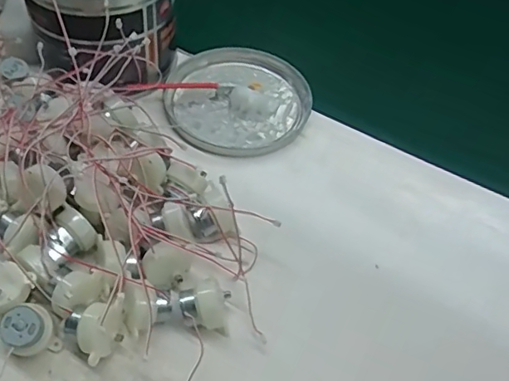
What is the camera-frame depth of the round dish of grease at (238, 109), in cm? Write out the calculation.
Opposite edges: (162, 102), (312, 102)
Physical size across the view ≈ 13.7 cm
Size in the image = 312 − 162 = 150 px
Focal length ≈ 510 px
Depth = focal length × physical size / size in the image = 510 × 13.7 / 150 = 46.6 cm
